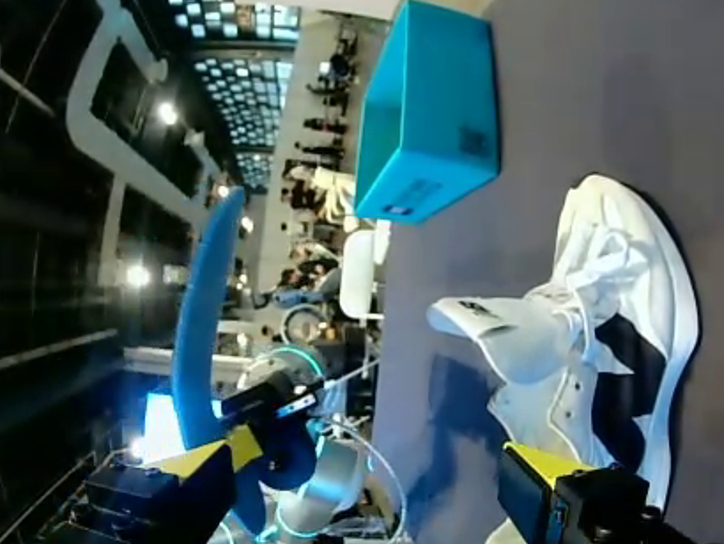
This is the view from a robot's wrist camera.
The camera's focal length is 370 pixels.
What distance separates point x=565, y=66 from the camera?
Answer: Looks like 32.3 centimetres.
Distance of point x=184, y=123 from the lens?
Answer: The depth is 670.4 centimetres.
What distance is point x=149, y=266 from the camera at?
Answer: About 616.9 centimetres.
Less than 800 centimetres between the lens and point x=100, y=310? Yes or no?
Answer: Yes
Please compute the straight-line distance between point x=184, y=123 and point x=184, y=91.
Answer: About 69.9 centimetres, straight-line.
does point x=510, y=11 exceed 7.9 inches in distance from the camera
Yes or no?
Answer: Yes
